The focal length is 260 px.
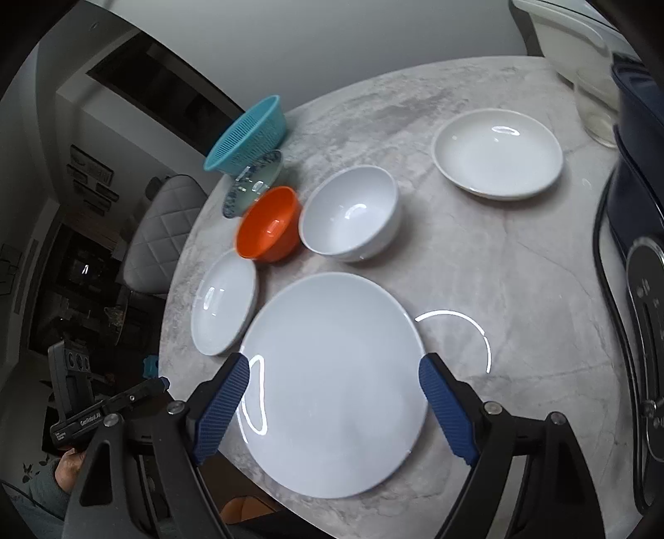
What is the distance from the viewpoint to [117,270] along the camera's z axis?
11.344 feet

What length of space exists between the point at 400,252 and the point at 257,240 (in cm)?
21.5

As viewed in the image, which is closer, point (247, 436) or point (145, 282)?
point (247, 436)

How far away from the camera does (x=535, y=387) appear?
0.424ft

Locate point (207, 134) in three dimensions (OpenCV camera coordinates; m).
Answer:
(-1.916, -2.117, 3.198)

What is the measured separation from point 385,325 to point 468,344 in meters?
0.07

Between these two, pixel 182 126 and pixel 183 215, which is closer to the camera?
pixel 183 215

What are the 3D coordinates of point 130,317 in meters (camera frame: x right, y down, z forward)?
(-2.706, 0.578, 2.568)

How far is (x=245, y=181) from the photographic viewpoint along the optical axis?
0.46 meters

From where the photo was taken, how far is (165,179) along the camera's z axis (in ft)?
6.16

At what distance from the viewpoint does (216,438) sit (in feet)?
0.24

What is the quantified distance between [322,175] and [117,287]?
15.987 ft

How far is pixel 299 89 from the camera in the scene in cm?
94.8

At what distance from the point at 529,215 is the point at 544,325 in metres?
0.10

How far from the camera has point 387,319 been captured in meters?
0.20

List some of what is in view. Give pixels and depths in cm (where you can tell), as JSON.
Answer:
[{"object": "white bowl", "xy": [351, 214], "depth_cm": 29.5}, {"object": "large white plate", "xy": [332, 382], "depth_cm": 22.4}, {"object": "shallow white dish", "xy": [497, 154], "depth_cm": 22.8}, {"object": "dark blue appliance", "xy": [640, 249]}, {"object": "teal colander", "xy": [247, 137], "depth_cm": 45.4}, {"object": "green patterned bowl", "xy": [253, 183], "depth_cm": 46.2}]

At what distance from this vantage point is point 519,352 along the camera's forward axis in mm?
149

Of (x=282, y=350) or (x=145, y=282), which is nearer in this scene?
(x=282, y=350)
